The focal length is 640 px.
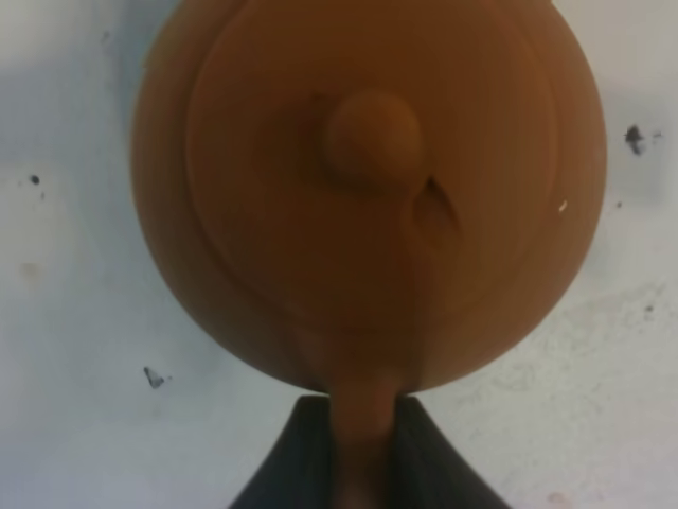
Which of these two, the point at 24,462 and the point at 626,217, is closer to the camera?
the point at 626,217

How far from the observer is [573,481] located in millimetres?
190

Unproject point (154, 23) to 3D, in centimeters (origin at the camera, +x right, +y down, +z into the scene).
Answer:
(-5.1, -6.3, 18.0)

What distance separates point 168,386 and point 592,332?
12.8 cm

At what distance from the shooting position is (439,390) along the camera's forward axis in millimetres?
191

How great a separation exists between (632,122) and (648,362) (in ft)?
0.215

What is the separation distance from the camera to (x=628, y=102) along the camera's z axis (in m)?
0.168

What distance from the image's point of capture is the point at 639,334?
0.586ft

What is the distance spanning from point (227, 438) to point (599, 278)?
122mm

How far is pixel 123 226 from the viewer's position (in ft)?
0.640

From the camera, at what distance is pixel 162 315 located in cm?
20.0

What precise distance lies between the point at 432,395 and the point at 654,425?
0.062m

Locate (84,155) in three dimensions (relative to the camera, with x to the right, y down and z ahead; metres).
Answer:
(-0.075, -0.028, 0.192)

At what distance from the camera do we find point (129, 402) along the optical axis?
0.208 metres

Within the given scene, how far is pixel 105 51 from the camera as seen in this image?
0.606 feet

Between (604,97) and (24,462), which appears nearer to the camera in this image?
(604,97)

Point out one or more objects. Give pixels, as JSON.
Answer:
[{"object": "teapot", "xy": [371, 192]}]
